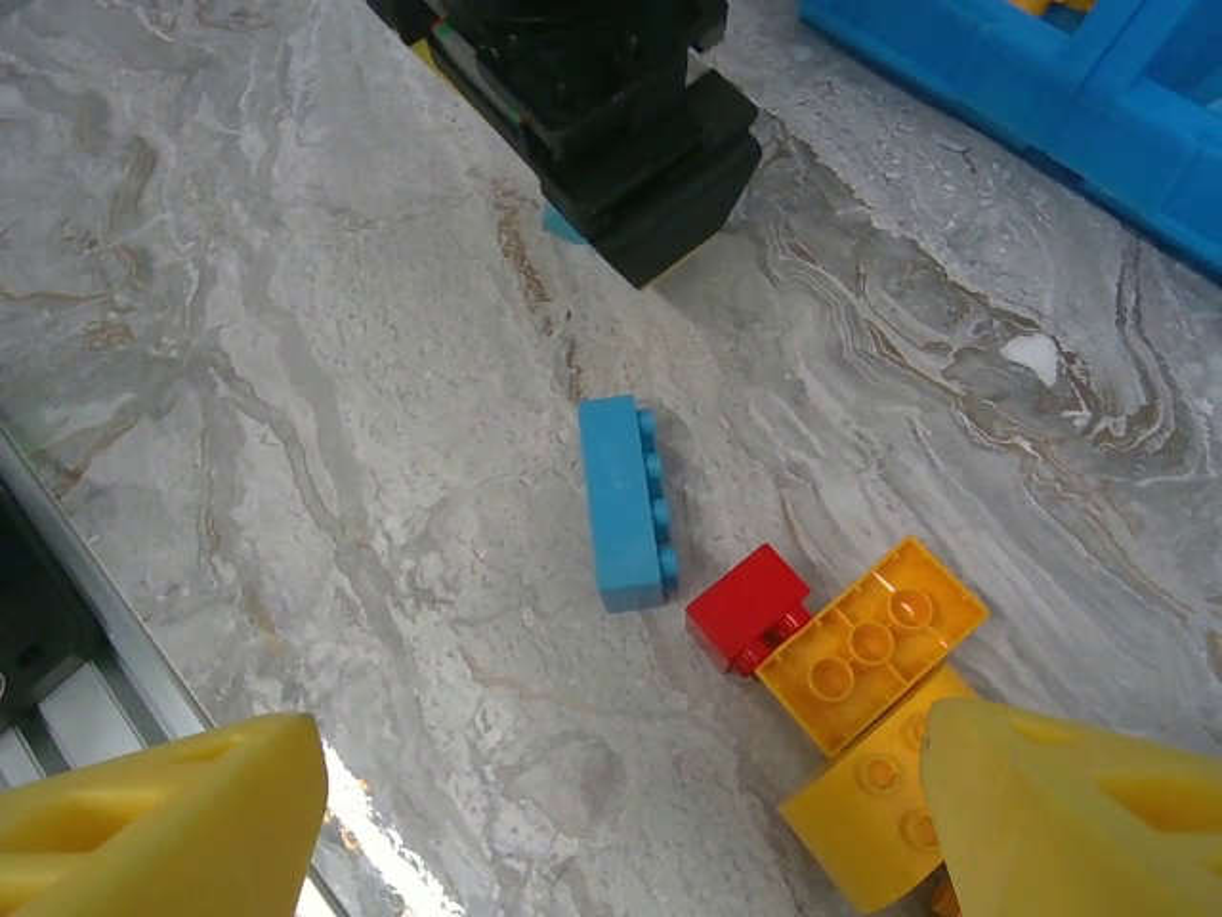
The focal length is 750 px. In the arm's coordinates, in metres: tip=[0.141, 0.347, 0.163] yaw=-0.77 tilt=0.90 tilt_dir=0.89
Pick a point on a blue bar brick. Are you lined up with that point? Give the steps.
Blue bar brick: at (629, 499)
Where the gripper would land, going straight down: (674, 789)
Error right in the image ≈ -0.007 m
Error up in the image ≈ 0.081 m
Image right, in the arm's axes = (cos(yaw), sin(yaw)) = (cos(-0.77), sin(-0.77)) = (0.718, -0.696)
Image up, in the arm's axes = (-sin(yaw), cos(yaw)) = (0.696, 0.718)
Move = error right · image right + error up · image up = -0.007 · (0.718, -0.696) + 0.081 · (0.696, 0.718) = (0.051, 0.063) m
Goal = tip + move = (0.141, 0.347) + (0.051, 0.063) = (0.192, 0.410) m
Distance to move = √(0.051² + 0.063²) = 0.081 m
Lined up (within 0.02 m)? 0.081 ≥ 0.02, so no
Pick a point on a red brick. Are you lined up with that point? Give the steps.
Red brick: at (745, 608)
Where the gripper would land, going straight down: (674, 789)
Error right in the image ≈ 0.025 m
Error up in the image ≈ 0.046 m
Image right, in the arm's axes = (cos(yaw), sin(yaw)) = (cos(-0.77), sin(-0.77)) = (0.718, -0.696)
Image up, in the arm's axes = (-sin(yaw), cos(yaw)) = (0.696, 0.718)
Move = error right · image right + error up · image up = 0.025 · (0.718, -0.696) + 0.046 · (0.696, 0.718) = (0.050, 0.016) m
Goal = tip + move = (0.141, 0.347) + (0.050, 0.016) = (0.191, 0.363) m
Distance to move = √(0.050² + 0.016²) = 0.052 m
Lined up (within 0.02 m)? 0.052 ≥ 0.02, so no
